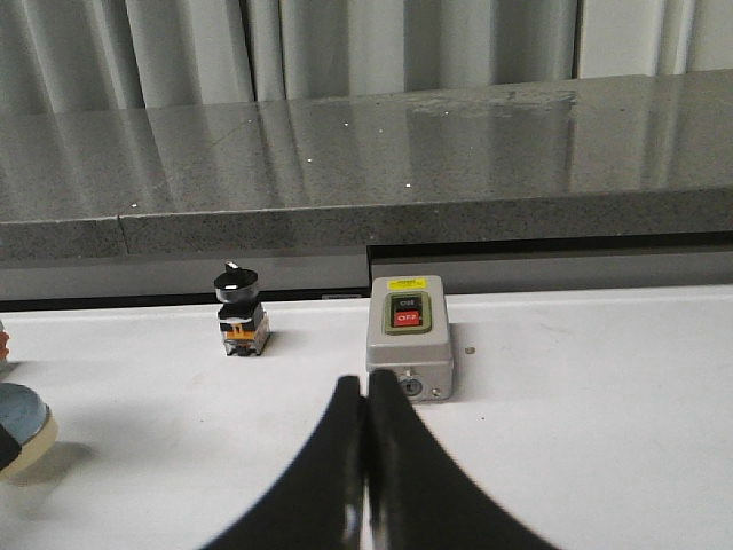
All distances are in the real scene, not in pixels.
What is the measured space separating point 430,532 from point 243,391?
14.89 inches

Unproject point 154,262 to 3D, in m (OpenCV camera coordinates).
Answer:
(-0.196, 0.001, 0.533)

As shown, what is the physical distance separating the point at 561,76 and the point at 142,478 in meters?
0.951

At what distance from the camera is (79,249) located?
1.715 feet

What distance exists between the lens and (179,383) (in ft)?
1.435

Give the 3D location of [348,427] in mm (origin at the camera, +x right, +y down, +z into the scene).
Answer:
(-2, 26, 89)

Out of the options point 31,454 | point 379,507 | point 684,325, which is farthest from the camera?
point 684,325

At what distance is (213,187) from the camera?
0.572 metres

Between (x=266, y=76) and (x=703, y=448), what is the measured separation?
0.921m

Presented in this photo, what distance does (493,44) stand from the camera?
0.989 m

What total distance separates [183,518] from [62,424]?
14.2 centimetres

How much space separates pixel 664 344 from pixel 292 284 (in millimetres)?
318

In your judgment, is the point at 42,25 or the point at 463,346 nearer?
the point at 463,346

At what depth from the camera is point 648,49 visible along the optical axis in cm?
97.2

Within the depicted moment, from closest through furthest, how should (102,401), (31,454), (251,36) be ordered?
(31,454)
(102,401)
(251,36)

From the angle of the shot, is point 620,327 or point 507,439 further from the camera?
point 620,327

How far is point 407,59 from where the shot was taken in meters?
1.019

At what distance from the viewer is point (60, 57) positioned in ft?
3.502

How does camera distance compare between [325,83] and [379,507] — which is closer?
[379,507]

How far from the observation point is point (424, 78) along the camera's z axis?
105.8 cm

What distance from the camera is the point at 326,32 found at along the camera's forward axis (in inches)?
40.61

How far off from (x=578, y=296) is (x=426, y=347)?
204 millimetres

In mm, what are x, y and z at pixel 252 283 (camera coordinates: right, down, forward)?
(-87, 17, 443)
